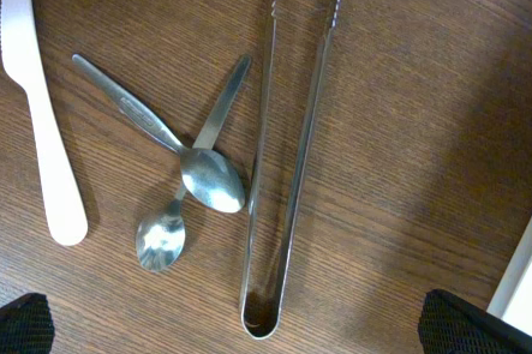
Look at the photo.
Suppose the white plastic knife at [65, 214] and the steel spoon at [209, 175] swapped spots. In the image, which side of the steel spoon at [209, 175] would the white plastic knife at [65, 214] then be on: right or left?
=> Right.
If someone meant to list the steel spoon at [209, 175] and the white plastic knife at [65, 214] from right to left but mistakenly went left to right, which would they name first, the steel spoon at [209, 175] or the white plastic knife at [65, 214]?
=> The white plastic knife.
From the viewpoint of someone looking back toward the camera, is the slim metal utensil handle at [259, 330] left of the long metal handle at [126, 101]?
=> Yes.
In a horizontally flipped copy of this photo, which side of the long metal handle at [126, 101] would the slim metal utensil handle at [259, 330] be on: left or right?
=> Left.
